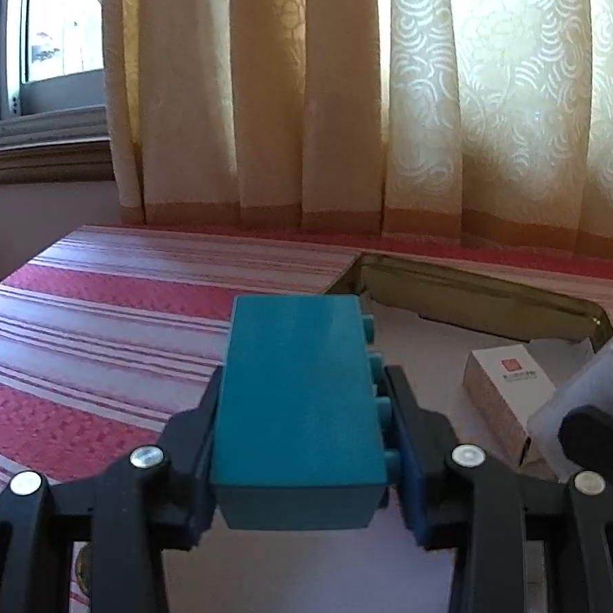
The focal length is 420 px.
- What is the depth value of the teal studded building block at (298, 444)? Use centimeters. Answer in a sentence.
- The distance between the lens and the teal studded building block at (298, 444) is 8.5 centimeters.
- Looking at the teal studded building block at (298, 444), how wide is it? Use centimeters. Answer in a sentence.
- Side to side, the width of the teal studded building block at (298, 444) is about 3.7 centimeters.
